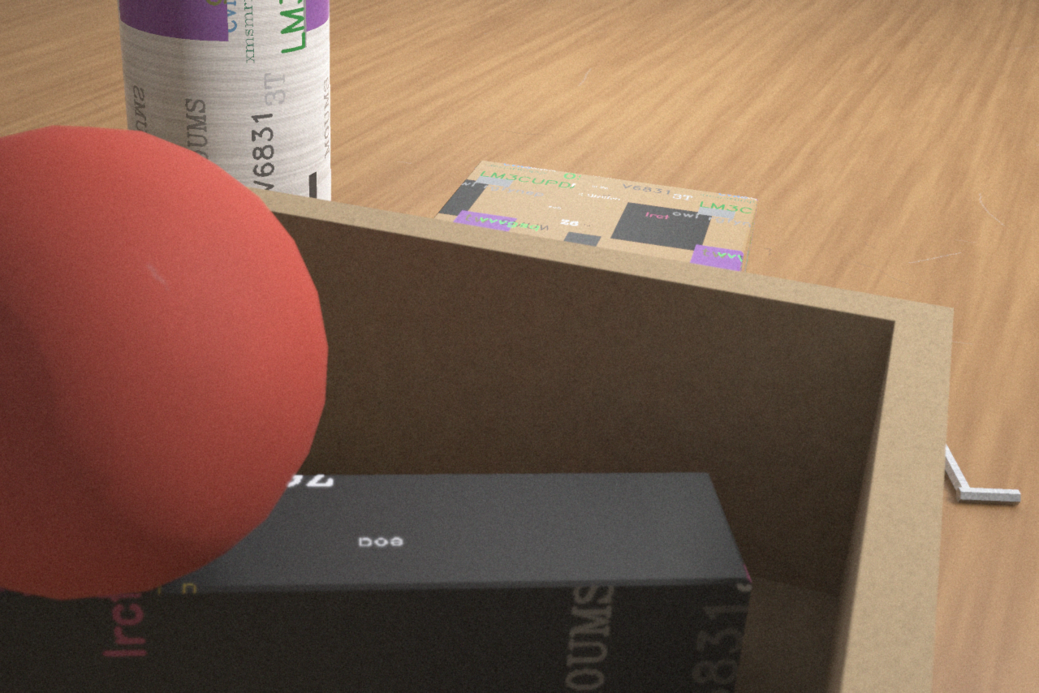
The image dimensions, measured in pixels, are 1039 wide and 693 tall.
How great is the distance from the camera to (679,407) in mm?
310

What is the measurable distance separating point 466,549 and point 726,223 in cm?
18.0

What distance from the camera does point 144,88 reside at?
0.448m

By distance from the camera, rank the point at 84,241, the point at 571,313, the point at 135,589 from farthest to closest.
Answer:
the point at 571,313 → the point at 135,589 → the point at 84,241

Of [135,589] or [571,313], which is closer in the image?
[135,589]

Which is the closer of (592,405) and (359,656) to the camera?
(359,656)

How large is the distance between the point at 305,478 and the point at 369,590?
0.037 metres

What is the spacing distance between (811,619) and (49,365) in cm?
18.9

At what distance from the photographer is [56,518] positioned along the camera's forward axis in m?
0.196

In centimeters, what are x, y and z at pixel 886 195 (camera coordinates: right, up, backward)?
(15.3, 6.3, -56.6)

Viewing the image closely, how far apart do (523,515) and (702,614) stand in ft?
0.126

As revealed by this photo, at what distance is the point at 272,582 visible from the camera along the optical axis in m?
0.239

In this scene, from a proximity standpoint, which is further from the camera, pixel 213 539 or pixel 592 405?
pixel 592 405

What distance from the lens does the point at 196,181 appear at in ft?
0.688

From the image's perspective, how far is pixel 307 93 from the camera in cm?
45.8

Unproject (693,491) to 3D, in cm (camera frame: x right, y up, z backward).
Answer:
(3.5, -2.9, -27.2)

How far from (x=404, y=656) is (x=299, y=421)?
56 mm

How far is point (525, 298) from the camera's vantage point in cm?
30.9

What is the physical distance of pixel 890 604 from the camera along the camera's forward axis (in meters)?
0.199

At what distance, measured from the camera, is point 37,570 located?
20.4 cm

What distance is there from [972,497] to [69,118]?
1.373 feet

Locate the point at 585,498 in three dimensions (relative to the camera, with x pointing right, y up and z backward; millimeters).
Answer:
(13, -30, -267)

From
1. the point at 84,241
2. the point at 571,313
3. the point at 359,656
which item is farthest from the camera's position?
the point at 571,313
